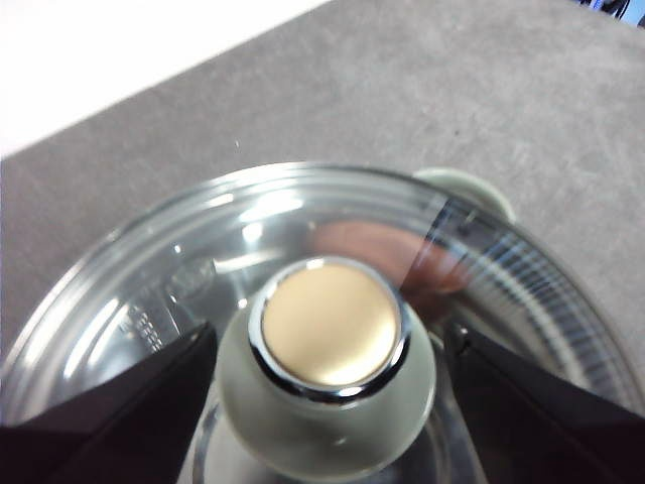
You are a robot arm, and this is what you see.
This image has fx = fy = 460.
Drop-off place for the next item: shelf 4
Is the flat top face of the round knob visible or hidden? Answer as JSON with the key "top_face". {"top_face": "visible"}
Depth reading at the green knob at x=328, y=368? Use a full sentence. The range from the camera to the green knob at x=328, y=368 is 0.126 m.
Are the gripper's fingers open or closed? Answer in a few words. Open, fingers apart
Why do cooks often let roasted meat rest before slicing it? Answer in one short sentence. Resting helps the meat keep more of its juices when it is cut.
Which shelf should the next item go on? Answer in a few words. Shelf 4
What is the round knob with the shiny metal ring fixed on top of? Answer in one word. Lid
